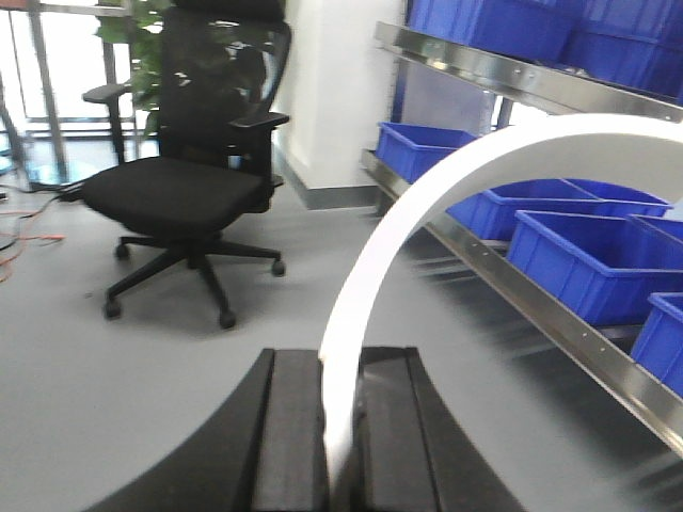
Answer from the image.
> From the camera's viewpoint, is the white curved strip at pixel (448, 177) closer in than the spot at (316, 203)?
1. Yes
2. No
1
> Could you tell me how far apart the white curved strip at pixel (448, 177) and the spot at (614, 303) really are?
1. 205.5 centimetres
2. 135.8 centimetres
2
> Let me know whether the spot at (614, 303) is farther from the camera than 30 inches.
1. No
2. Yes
2
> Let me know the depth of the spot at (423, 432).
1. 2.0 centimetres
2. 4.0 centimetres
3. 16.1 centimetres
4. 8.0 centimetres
4
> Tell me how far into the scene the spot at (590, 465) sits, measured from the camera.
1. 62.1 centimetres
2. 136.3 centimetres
2
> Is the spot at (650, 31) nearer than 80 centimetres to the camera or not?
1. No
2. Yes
1
